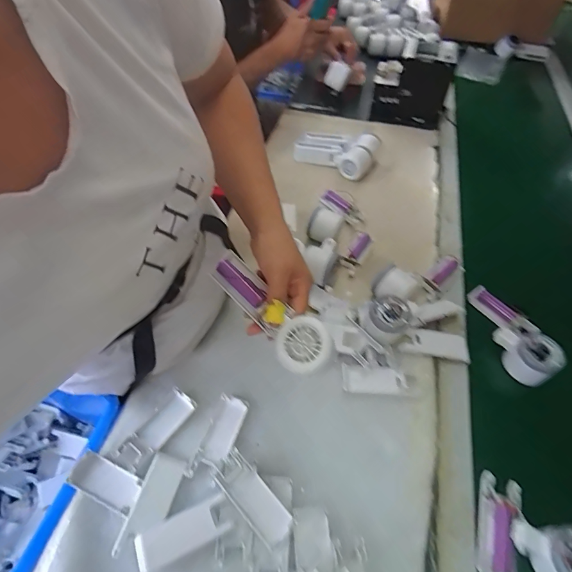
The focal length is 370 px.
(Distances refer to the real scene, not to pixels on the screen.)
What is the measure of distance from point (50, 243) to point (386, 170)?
2.471 ft

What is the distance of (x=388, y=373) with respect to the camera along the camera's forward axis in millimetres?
521

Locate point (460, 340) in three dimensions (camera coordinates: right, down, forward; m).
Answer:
(0.262, 0.083, 0.551)

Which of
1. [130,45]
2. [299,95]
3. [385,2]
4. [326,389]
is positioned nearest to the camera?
[130,45]

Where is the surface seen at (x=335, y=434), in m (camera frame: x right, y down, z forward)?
(0.064, 0.190, 0.469)

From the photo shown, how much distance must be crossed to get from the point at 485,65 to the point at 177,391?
1.339 meters

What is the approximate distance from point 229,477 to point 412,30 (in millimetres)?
1429

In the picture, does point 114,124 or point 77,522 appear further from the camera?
point 77,522

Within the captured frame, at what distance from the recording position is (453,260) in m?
0.644

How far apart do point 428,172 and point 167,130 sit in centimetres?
69.8

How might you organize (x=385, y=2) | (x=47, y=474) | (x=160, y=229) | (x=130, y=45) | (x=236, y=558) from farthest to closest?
1. (x=385, y=2)
2. (x=47, y=474)
3. (x=236, y=558)
4. (x=160, y=229)
5. (x=130, y=45)

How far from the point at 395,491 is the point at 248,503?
172 mm

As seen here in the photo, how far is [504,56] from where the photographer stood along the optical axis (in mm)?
1186

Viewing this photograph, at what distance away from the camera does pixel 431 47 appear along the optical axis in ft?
2.922

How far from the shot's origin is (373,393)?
1.652 feet

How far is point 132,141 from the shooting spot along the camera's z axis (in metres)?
0.238

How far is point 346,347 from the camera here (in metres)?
0.521

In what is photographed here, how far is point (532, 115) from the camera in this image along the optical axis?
106.7 centimetres

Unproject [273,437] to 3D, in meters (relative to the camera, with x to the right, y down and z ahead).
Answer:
(-0.016, 0.194, 0.468)

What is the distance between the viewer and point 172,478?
1.396 ft

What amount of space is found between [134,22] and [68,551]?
488 mm

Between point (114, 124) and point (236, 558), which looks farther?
point (236, 558)

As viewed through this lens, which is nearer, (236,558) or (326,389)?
(236,558)
